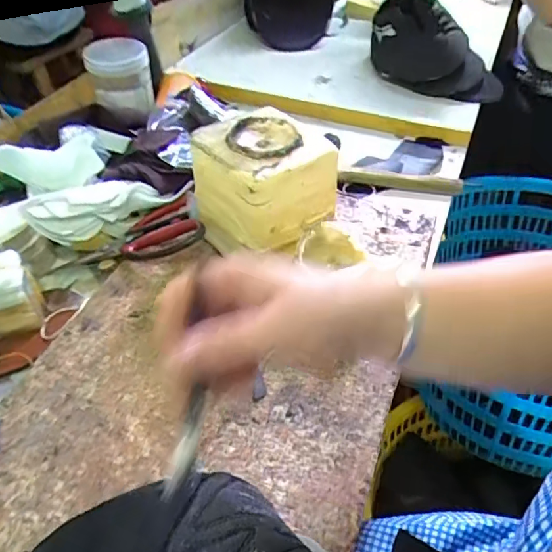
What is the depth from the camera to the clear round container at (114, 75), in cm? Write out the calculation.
Edge pixels: (118, 37), (118, 110)
Actual size across the view ≈ 10.4 cm
Size in the image = 110 - 37 = 73 px
Focal length ≈ 500 px
Depth = focal length · actual size / size in the image = 500 · 10.4 / 73 = 71.2 cm
